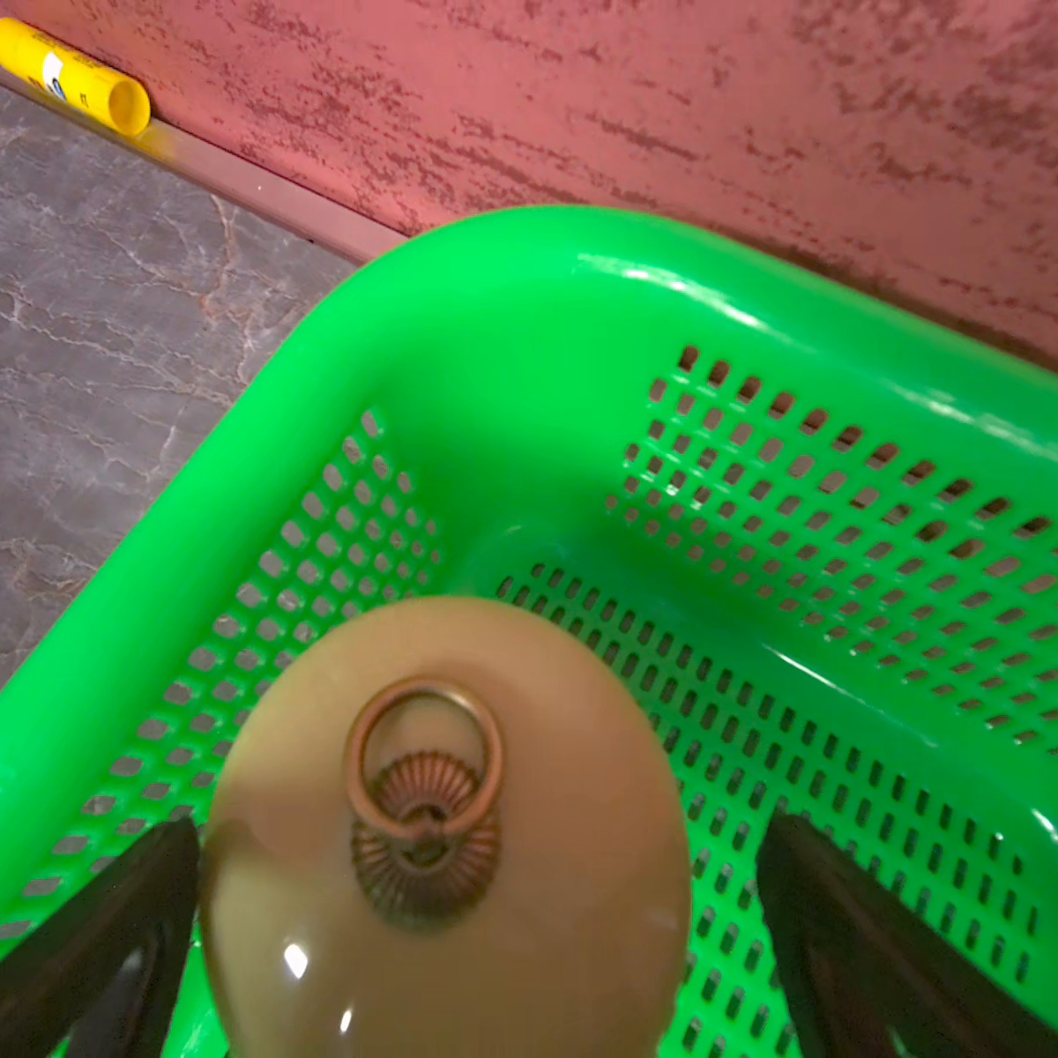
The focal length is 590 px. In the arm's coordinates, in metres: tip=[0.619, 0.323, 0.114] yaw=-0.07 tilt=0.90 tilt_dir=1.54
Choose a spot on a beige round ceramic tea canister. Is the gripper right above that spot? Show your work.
Beige round ceramic tea canister: pixel (446, 846)
Going straight down, the gripper lands at: (470, 858)
Offset right in the picture ≈ -0.002 m
Offset up in the picture ≈ 0.002 m
Picture right, in the arm's axes = (cos(yaw), sin(yaw)) = (cos(-0.07), sin(-0.07)) = (0.998, -0.070)
Picture up, in the arm's axes = (-sin(yaw), cos(yaw)) = (0.070, 0.998)
Move = offset right × picture right + offset up × picture up = -0.002 × (0.998, -0.070) + 0.002 × (0.070, 0.998) = (-0.002, 0.002) m
Goal = tip + move = (0.619, 0.323) + (-0.002, 0.002) = (0.617, 0.325) m
Distance to move = √((-0.002)² + 0.002²) = 0.003 m
Lined up (within 0.02 m)? 0.003 < 0.02, so yes
